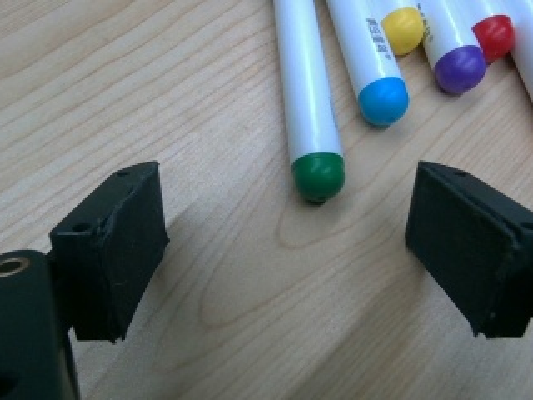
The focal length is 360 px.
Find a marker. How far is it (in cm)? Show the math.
Position in the image: (315, 142)
Edges: (285, 103), (330, 97)
Size in pixels = √((330 − 285)² + (103 − 97)²) = 45 px
Actual size ≈ 1.3 cm
Depth = focal length × actual size / size in pixels = 360 × 1.3 / 45 = 10.4 cm
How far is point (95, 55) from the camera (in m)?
0.132
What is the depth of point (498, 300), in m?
0.064
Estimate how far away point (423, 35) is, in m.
0.126
